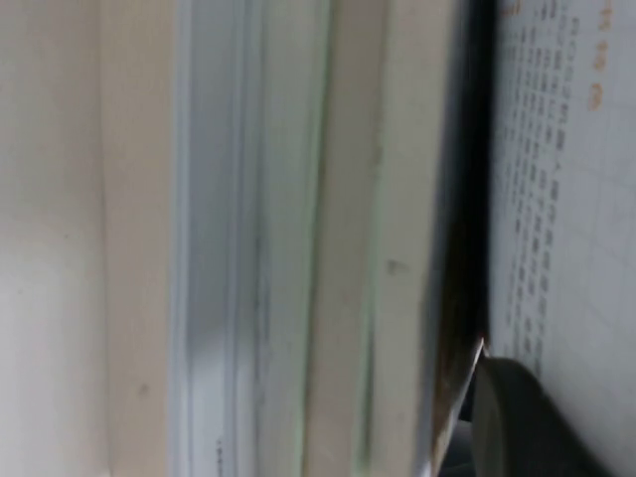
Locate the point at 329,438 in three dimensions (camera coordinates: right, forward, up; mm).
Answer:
(4, 165, -53)

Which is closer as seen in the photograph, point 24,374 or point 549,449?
point 549,449

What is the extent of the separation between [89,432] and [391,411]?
104mm

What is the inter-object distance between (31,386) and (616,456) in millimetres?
166

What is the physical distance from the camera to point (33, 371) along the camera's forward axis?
18.4 cm

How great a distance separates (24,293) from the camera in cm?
17.8

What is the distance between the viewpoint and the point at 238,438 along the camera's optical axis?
176 mm

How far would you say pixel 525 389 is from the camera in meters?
0.10

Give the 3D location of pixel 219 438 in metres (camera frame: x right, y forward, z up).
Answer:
(-0.027, 0.174, -0.056)

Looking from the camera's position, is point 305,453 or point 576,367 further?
point 305,453

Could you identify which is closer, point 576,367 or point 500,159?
point 576,367

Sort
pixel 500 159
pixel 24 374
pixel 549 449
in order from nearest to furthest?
pixel 549 449 → pixel 500 159 → pixel 24 374

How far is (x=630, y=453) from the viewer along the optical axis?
70 mm

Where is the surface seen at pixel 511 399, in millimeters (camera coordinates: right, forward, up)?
(30, 92, -23)

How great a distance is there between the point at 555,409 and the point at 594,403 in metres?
0.01

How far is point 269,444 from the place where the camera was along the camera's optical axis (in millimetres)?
175

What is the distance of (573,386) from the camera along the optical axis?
8.5 cm

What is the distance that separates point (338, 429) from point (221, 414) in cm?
3.5

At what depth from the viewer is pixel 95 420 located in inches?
7.75

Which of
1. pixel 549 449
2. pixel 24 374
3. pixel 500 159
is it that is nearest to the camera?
pixel 549 449

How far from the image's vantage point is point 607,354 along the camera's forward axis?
78 mm

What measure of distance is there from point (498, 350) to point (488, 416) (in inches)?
1.16
